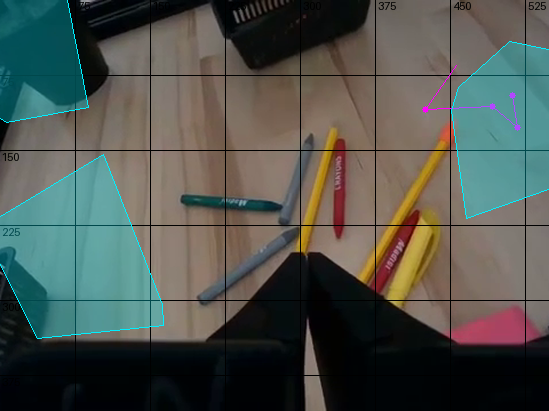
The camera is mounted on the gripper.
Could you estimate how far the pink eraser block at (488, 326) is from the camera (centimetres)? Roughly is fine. The pink eraser block at (488, 326) has a depth from the camera of 21 cm.
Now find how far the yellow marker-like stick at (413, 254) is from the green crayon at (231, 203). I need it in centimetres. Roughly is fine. Straight-line distance, the green crayon at (231, 203) to the yellow marker-like stick at (413, 254): 14 cm.
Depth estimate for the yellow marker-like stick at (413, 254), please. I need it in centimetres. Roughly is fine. In camera coordinates, the yellow marker-like stick at (413, 254) has a depth of 24 cm.
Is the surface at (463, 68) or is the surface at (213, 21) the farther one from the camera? As for the surface at (463, 68) and the surface at (213, 21), the farther away is the surface at (213, 21).
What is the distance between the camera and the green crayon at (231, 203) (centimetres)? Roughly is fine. From where the picture was taken, the green crayon at (231, 203) is about 30 cm away.
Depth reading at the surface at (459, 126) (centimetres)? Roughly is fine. The surface at (459, 126) sits 29 cm from the camera.
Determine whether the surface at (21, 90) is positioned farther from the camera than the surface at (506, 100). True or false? true
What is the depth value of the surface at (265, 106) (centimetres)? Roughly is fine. From where the picture was taken, the surface at (265, 106) is about 36 cm away.
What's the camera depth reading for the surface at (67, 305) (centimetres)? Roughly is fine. The camera is separated from the surface at (67, 305) by 29 cm.
